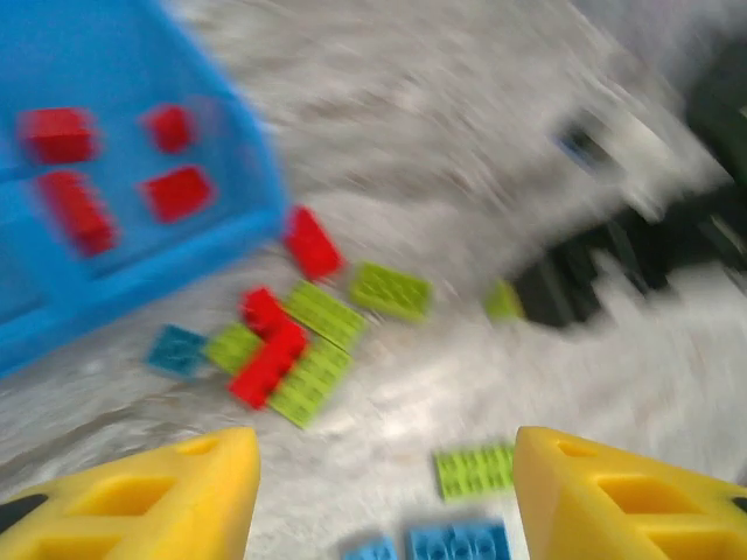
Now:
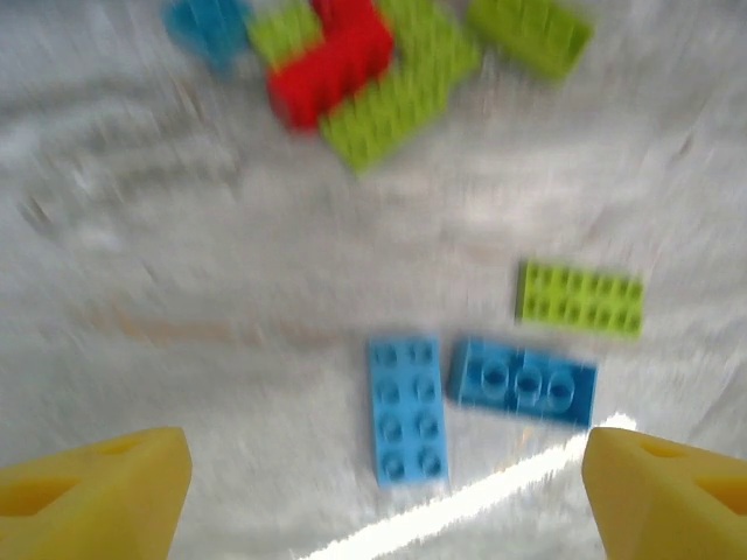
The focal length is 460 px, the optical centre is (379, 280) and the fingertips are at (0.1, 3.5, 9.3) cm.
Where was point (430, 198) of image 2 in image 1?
[358, 428]
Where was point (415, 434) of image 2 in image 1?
out of view
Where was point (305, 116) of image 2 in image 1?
[258, 400]
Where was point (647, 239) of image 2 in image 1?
[511, 408]
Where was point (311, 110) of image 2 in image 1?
[261, 395]
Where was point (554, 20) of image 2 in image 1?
[401, 284]
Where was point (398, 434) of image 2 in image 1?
out of view
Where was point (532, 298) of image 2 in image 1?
[447, 481]
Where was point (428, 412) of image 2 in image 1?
out of view
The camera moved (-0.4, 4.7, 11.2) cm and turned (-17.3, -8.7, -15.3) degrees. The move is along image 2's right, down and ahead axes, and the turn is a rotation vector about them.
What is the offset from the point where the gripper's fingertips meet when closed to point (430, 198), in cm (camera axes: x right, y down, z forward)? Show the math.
In image 1: (358, 428)
Lens distortion: small
Without the rotation = (358, 428) rotated by (17.3, 8.7, 15.3) degrees = (409, 285)
Disparity in y = 285 − 198 = 87 px
Pixels from centre = 285 − 280 = 5 px
Depth = (focal length × move down − pixels from centre × move ahead) / disparity = (460 × 4.7 − 5 × 11.2) / 87 = (2162 − 56) / 87 = 2106 / 87 = 24.2 cm
Right of the camera = (x − centre x) × depth / focal length = (430 − 379) × 24.2 / 460 = 2.7 cm
Down from the camera = (y − centre y) × depth / focal length = (198 − 280) × 24.2 / 460 = -4.3 cm
Offset = (right, down, depth) − fingertips = (2.7, -4.3, 24.2) − (0.1, 3.5, 9.3) = (2.6, -7.8, 14.9) cm
Between the fingers? no
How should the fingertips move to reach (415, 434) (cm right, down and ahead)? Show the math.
In image 1: out of view, so can't triangulate
Estimated depth ≈ 20.3 cm
Right of the camera = (x − centre x) × depth / focal length = (415 − 379) × 20.3 / 460 = 1.6 cm
Down from the camera = (y − centre y) × depth / focal length = (434 − 280) × 20.3 / 460 = 6.8 cm
Offset = (right, down, depth) − fingertips = (1.6, 6.8, 20.3) − (0.1, 3.5, 9.3) = (1.5, 3.3, 11.0) cm
Between the fingers? no
